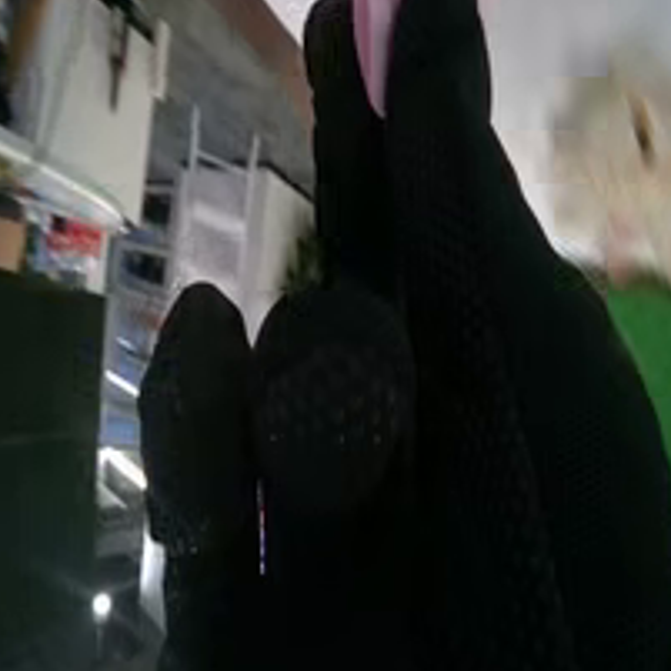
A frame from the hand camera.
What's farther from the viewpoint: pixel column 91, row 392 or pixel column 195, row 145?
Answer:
My answer is pixel column 195, row 145.
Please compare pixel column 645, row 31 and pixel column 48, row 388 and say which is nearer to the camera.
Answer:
Pixel column 645, row 31 is closer to the camera.
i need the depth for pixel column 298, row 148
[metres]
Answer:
Approximately 2.56 m.
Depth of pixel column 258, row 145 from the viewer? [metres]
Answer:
The camera is 2.69 m from pixel column 258, row 145.
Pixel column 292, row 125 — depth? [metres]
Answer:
I'd estimate 2.32 m.
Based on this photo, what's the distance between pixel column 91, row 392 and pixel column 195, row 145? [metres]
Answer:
Roughly 2.13 m in a straight line.
